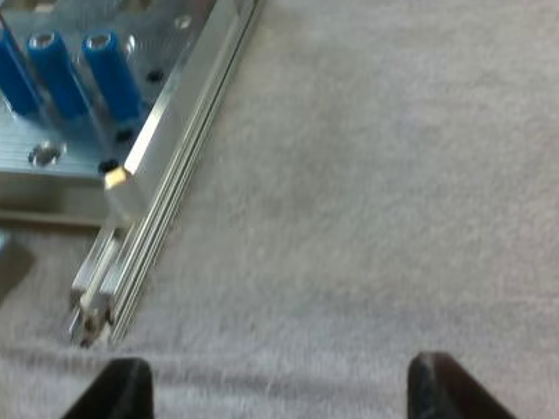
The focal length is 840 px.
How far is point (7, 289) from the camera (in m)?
0.442
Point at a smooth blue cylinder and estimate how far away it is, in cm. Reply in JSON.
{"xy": [49, 54], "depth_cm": 41.6}
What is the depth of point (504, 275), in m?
0.389
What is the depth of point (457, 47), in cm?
50.6
